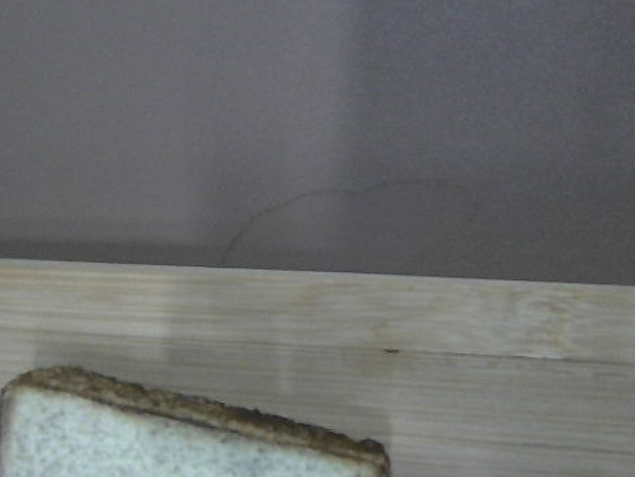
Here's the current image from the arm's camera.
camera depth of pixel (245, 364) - 7.2 in.
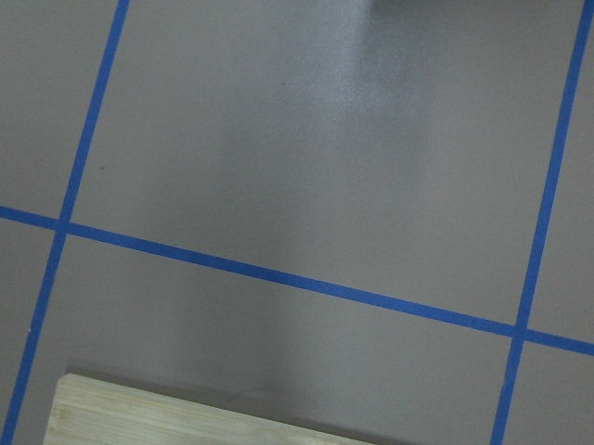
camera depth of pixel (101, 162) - 14.7 in.
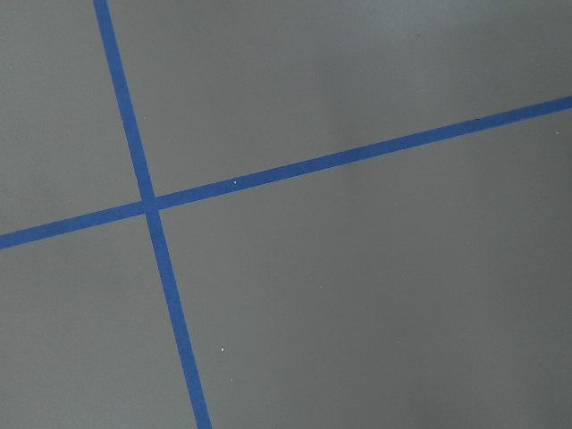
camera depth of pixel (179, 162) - 12.3 in.
